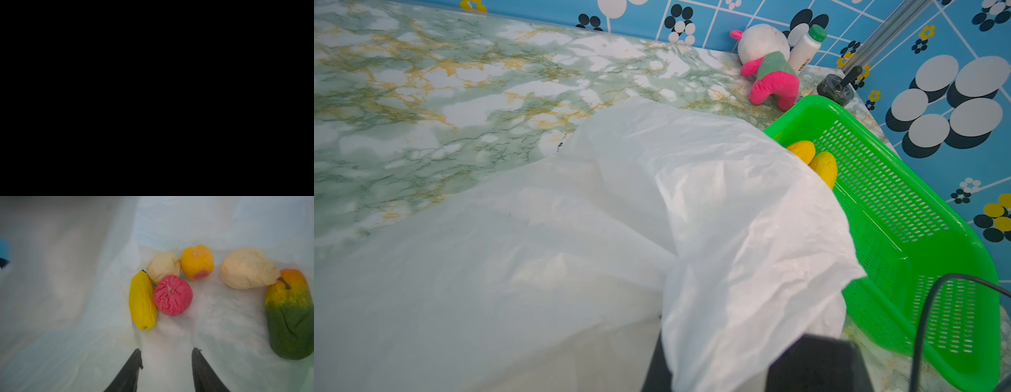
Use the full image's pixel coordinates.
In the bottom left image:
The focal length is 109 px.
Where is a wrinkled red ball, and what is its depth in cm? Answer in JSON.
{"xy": [173, 295], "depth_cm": 18.0}
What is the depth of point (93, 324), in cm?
26.0
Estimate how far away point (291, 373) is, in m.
0.149
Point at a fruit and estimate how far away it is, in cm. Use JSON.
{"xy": [196, 262], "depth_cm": 20.3}
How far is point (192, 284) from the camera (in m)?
0.249
